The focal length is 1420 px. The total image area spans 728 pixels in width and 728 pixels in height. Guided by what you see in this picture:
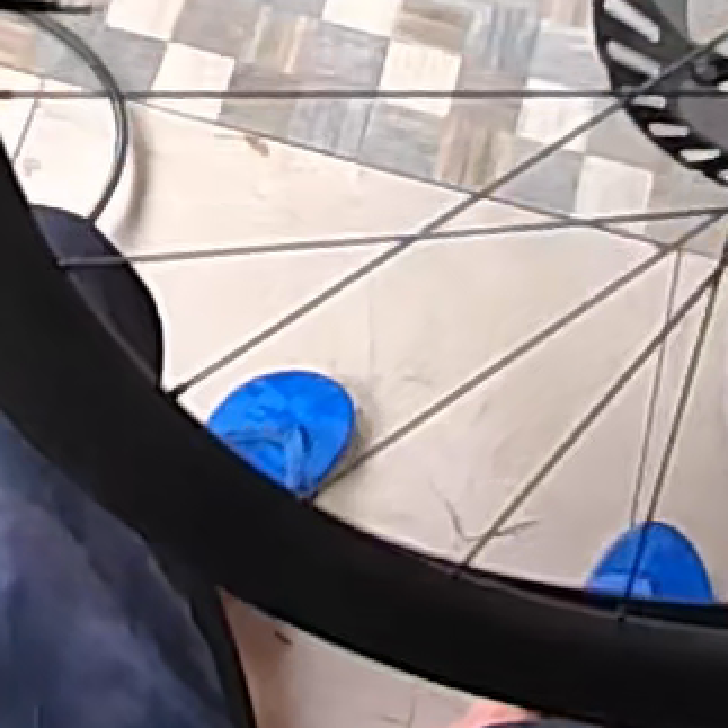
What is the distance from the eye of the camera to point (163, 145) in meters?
1.26

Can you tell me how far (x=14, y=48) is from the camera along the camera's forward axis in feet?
4.10

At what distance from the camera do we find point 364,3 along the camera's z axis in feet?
4.36

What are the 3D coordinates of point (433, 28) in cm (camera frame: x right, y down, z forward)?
(6.7, -31.8, 133.1)

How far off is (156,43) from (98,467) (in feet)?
2.75

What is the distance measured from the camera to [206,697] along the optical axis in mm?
656

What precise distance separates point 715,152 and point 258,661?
759 mm

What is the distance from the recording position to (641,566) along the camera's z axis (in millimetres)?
1184

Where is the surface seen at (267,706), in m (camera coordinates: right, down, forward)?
(-0.077, 0.266, 1.147)

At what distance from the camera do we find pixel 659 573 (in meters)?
1.17

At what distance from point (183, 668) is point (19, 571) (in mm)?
91

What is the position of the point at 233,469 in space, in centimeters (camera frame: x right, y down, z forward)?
(-5.0, 3.9, 54.2)

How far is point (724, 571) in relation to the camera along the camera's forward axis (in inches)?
45.37

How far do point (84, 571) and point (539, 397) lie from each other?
2.151 feet

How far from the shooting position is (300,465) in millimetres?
1165

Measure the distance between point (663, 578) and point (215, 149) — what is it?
52.5 cm

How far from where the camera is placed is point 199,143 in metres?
1.27
